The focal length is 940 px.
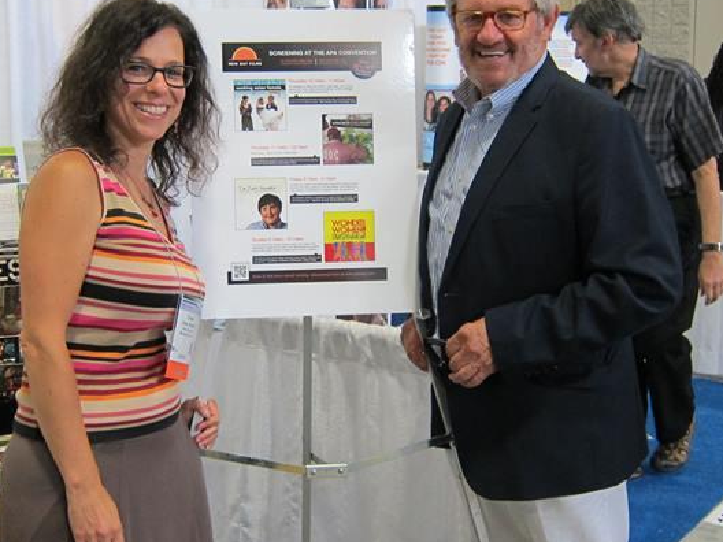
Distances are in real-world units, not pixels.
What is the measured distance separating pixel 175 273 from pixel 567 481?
2.39 ft

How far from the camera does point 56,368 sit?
52.6 inches

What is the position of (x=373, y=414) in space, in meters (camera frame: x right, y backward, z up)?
(0.03, -2.35, -0.35)

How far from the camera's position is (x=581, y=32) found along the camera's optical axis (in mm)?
2950

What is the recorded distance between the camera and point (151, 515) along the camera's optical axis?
148 cm

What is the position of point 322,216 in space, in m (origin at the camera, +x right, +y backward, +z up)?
(-0.09, -2.05, 0.12)

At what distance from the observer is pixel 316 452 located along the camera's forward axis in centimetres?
247

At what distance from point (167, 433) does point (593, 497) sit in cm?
72

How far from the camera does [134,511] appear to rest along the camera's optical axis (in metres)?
1.47

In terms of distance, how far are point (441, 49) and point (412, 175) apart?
289cm

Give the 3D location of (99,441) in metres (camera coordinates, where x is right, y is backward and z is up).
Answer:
(-0.40, -1.42, -0.26)

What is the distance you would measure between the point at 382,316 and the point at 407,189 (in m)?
1.67

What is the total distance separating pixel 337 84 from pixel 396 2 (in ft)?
9.32

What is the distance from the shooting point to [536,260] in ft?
5.08

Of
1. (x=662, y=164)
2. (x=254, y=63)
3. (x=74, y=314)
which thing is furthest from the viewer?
(x=662, y=164)

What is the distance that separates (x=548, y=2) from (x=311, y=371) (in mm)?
1087

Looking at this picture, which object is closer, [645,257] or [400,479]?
[645,257]

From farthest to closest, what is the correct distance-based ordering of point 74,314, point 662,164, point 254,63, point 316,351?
point 662,164
point 316,351
point 254,63
point 74,314

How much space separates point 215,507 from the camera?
2608 millimetres

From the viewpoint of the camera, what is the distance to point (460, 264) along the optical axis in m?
1.60

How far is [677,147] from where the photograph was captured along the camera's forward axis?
294 cm

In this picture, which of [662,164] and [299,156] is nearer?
[299,156]

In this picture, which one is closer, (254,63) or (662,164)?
(254,63)
